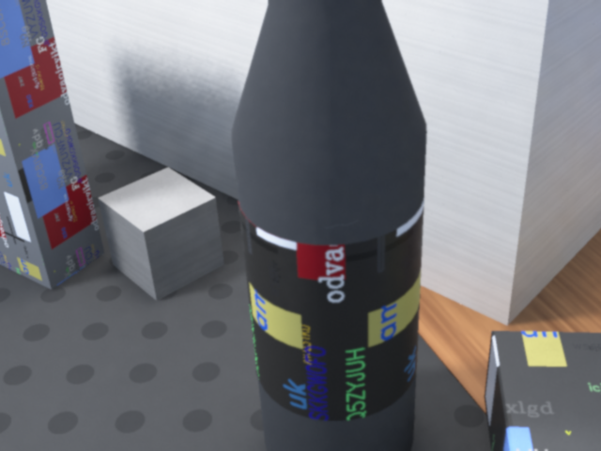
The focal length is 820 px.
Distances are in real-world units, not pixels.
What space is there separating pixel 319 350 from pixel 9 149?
7.37 inches

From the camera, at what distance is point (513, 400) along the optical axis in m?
0.285

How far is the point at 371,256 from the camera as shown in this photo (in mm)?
244

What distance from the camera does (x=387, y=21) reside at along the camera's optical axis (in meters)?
0.227

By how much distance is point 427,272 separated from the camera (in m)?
0.394

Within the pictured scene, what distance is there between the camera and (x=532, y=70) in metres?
0.304

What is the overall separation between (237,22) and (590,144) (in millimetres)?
179

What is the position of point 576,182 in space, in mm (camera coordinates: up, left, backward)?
(20, -129, -377)

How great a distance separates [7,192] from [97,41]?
14.5 cm

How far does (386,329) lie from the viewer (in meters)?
0.264

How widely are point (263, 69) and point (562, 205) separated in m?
0.198

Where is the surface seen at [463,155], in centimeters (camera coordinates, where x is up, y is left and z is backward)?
(3.0, -6.9, -34.5)

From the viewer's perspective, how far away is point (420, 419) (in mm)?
332

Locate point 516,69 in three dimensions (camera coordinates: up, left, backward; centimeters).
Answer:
(5.9, -8.2, -30.8)

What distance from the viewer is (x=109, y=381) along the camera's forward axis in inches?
14.15

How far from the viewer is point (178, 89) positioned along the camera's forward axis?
0.463 metres
